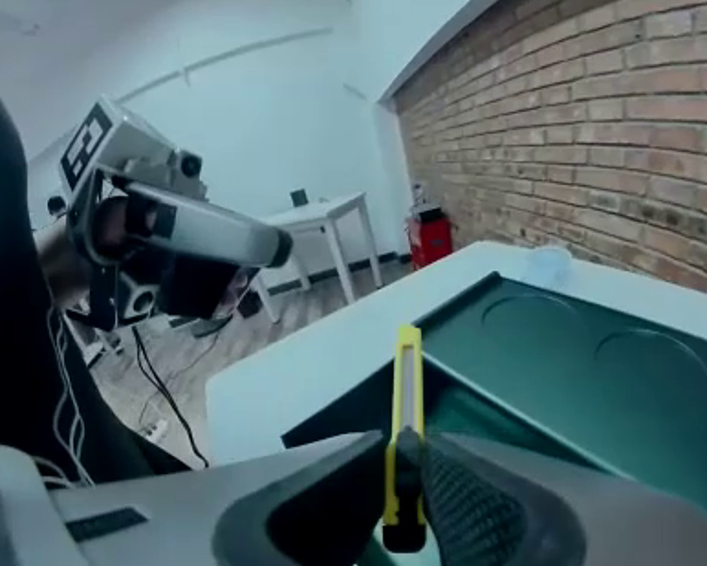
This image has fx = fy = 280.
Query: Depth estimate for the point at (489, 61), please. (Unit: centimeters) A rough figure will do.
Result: 76 cm
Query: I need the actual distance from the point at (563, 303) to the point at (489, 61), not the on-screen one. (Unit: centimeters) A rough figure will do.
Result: 104 cm
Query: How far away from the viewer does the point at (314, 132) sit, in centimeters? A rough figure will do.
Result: 198 cm
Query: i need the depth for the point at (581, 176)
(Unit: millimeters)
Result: 563 mm
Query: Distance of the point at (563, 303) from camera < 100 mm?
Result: no
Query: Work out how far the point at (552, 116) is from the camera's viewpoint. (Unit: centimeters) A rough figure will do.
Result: 59 cm
